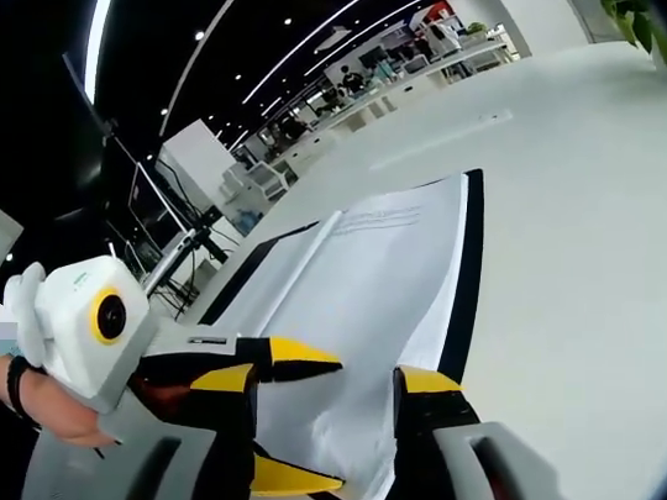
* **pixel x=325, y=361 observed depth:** 16 centimeters
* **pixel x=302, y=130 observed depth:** 484 centimeters
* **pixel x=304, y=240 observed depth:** 40 centimeters
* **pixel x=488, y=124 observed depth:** 32 centimeters
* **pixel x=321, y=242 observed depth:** 34 centimeters
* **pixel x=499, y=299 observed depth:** 13 centimeters
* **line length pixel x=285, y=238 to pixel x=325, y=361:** 35 centimeters
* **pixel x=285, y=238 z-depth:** 48 centimeters
